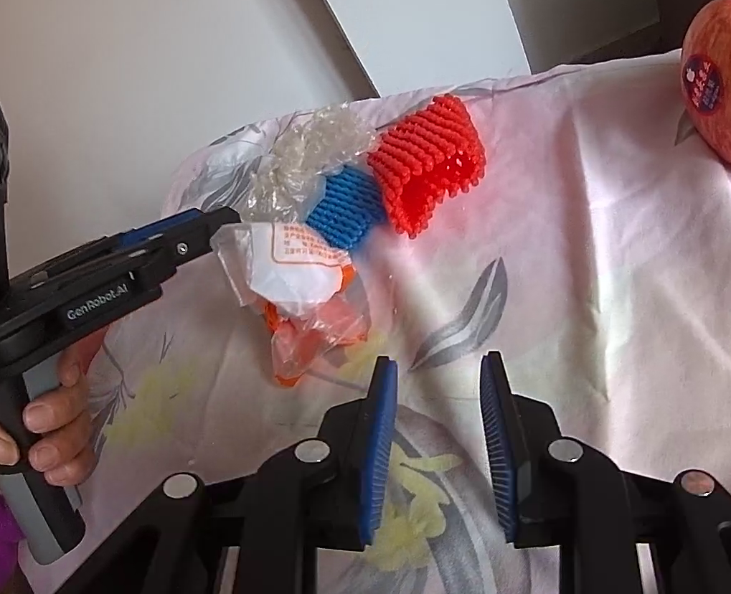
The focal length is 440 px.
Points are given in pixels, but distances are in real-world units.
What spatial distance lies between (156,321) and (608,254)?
0.986 feet

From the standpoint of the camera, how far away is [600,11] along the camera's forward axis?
0.829 meters

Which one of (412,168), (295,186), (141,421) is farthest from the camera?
(141,421)

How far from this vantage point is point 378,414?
0.097 meters

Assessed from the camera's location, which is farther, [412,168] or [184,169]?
[184,169]

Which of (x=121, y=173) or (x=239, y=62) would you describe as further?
(x=121, y=173)

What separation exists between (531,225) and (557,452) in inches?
5.41

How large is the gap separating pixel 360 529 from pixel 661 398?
0.113 m

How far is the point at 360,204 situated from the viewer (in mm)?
239

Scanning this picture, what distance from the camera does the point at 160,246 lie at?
0.179m

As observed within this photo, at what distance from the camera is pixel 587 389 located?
0.139 m

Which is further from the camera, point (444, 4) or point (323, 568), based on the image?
point (444, 4)

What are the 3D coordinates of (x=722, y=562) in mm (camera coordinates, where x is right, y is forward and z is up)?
(52, 42, -44)

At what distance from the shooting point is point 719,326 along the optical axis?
122mm

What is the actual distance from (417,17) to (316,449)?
0.689 metres

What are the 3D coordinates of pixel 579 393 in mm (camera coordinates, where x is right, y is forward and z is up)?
(73, 140, -35)

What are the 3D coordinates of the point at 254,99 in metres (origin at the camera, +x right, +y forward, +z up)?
(-0.214, 0.735, 0.351)

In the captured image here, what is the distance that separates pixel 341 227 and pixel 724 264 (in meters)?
0.185

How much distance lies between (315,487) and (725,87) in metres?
0.193

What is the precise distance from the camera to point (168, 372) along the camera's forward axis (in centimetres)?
26.7

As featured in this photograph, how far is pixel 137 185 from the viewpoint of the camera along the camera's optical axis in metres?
0.787

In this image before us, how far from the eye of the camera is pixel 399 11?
22.71 inches

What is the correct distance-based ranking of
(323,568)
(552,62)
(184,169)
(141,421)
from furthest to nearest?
(552,62)
(184,169)
(141,421)
(323,568)
